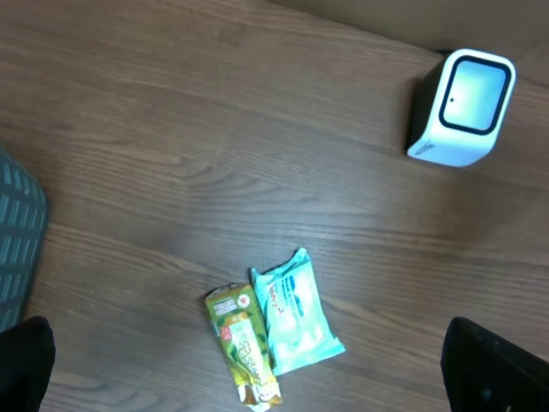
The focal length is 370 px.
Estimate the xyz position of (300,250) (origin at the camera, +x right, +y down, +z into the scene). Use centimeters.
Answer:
(3.1, 5.5, 47.4)

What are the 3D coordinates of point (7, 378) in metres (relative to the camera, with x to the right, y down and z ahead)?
(-0.056, 0.036, 0.073)

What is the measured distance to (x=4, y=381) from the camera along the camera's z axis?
71mm

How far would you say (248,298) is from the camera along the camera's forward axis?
0.420 meters

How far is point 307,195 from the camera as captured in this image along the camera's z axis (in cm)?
48.9

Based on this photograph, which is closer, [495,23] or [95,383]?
[95,383]

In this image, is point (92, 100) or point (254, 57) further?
point (254, 57)

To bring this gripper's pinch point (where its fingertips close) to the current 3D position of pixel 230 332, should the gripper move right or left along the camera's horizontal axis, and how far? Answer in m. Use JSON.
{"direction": "left", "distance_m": 0.040}

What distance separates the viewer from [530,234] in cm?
53.4

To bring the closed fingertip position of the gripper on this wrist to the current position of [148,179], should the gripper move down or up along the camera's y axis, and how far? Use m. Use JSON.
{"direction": "up", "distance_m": 0.068}

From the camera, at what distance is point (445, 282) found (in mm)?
502

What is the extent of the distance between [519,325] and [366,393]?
0.739 feet

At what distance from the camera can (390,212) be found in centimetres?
50.5

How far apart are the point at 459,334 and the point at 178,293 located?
1.302 feet

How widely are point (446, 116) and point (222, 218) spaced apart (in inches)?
11.73

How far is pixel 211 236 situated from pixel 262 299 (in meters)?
0.100

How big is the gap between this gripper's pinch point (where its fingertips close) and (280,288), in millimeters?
350

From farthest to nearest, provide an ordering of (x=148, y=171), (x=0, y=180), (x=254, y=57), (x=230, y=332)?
(x=254, y=57), (x=148, y=171), (x=230, y=332), (x=0, y=180)

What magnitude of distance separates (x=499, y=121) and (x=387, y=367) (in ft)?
1.082

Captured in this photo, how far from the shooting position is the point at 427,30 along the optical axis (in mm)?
521

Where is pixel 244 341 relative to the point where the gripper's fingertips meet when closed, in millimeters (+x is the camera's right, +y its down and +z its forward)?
(-25, 114, 309)

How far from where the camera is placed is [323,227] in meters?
0.486

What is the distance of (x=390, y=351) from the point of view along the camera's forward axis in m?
0.476

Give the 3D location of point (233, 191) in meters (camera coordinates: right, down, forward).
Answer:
(-0.053, -0.018, 0.474)

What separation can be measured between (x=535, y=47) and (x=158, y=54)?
0.495 meters

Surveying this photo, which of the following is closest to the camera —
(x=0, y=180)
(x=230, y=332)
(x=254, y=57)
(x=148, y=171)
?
(x=0, y=180)

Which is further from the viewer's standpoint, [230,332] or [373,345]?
[373,345]
